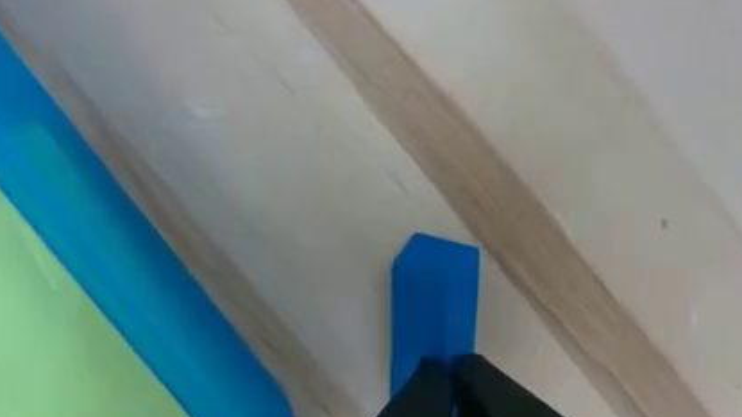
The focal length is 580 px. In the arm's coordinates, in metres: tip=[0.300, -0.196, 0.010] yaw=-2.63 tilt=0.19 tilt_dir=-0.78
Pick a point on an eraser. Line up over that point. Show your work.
Eraser: at (435, 319)
Where the gripper would land: (448, 358)
Offset right in the picture ≈ -0.003 m
Offset up in the picture ≈ 0.012 m
Picture right, in the arm's axes = (cos(yaw), sin(yaw)) = (cos(-2.63), sin(-2.63)) = (-0.872, -0.490)
Picture up, in the arm's axes = (-sin(yaw), cos(yaw)) = (0.490, -0.872)
Move = offset right × picture right + offset up × picture up = -0.003 × (-0.872, -0.490) + 0.012 × (0.490, -0.872) = (0.008, -0.009) m
Goal = tip + move = (0.300, -0.196) + (0.008, -0.009) = (0.308, -0.205) m
Length of the move = √(0.008² + (-0.009)²) = 0.012 m
Lined up before the move (within 0.02 m)? 0.012 < 0.02, so yes
